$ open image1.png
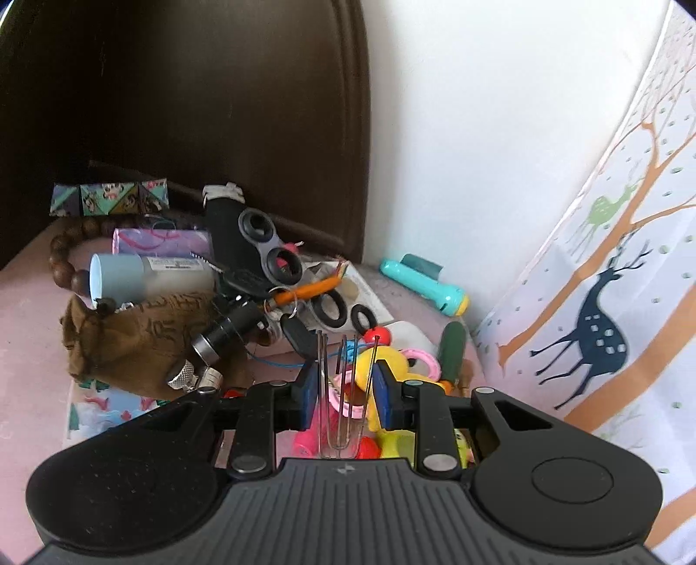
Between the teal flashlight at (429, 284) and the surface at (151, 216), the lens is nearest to the surface at (151, 216).
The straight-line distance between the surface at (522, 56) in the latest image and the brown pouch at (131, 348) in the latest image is 398 mm.
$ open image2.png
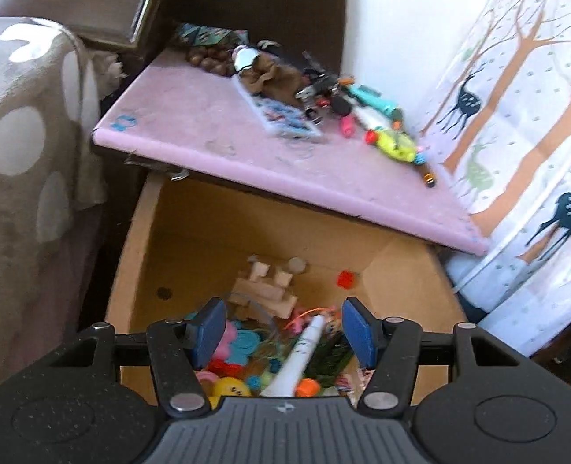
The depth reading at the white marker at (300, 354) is 351 mm.
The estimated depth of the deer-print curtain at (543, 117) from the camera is 329 mm.
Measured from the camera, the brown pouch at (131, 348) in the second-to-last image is 135 mm away.
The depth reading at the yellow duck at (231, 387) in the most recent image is 293 mm.
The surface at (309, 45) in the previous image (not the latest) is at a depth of 213 mm.
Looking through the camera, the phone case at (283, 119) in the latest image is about 352 mm away.
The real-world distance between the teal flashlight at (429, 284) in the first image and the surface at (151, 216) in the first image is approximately 298 mm.
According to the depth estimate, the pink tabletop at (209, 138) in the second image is 280 mm from the camera.
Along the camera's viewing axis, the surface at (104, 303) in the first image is 138 mm out.
